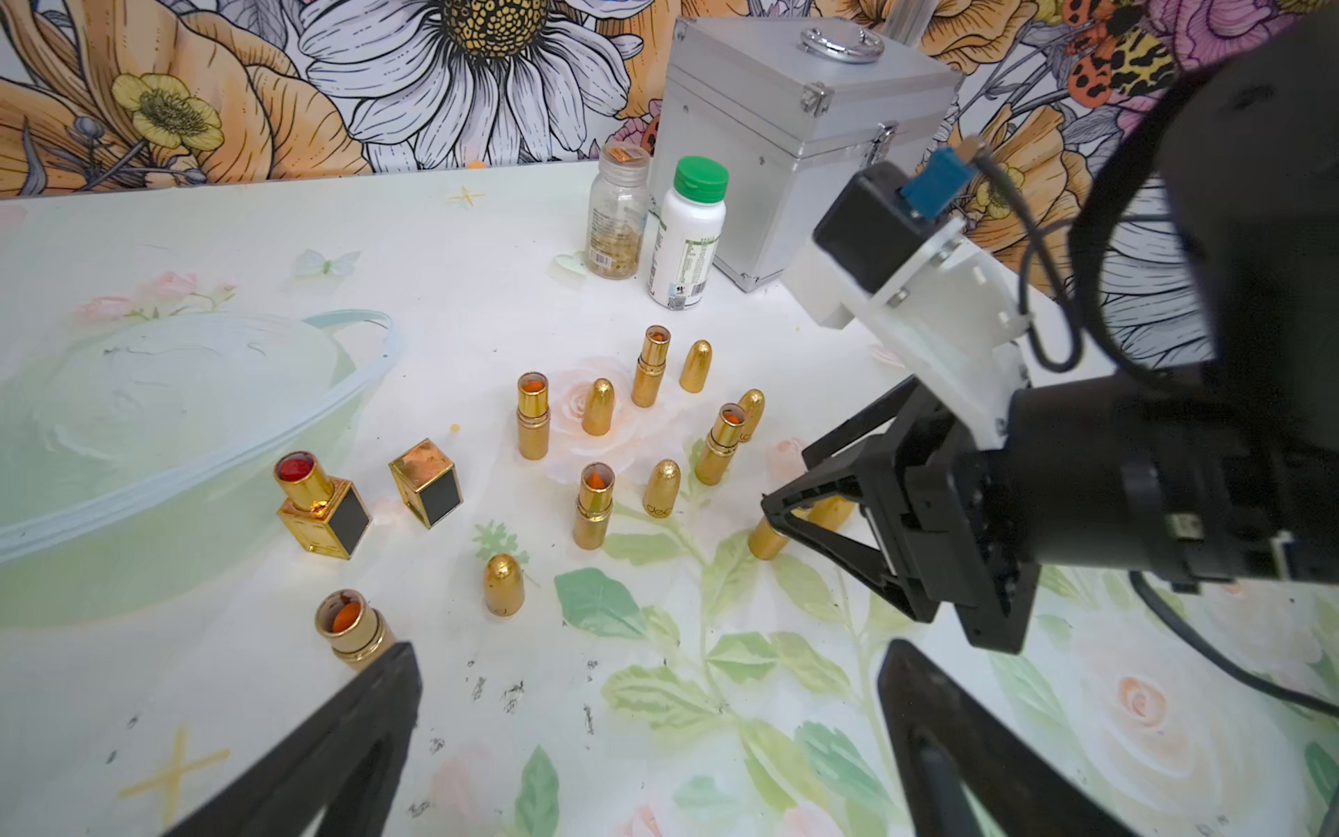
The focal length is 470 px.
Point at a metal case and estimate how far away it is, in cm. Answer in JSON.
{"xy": [792, 114], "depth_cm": 35.3}
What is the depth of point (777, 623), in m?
0.263
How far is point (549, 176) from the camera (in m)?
0.524
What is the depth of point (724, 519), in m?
0.299
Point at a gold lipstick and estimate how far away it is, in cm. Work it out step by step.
Pixel: (323, 513)
Edges: (294, 537), (336, 477)
Apparent size = √((336 - 294)² + (537 - 477)²) = 73 px
Physical size ≈ 3.5 cm
Depth = focal length × physical size / apparent size = 470 × 3.5 / 73 = 22.5 cm
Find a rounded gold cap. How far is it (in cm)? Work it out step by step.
Pixel: (699, 356)
Edges: (689, 391), (704, 339)
Apparent size = √((704 - 689)² + (391 - 339)²) = 54 px
Physical size ≈ 4.0 cm
Depth = focal length × physical size / apparent size = 470 × 4.0 / 54 = 34.8 cm
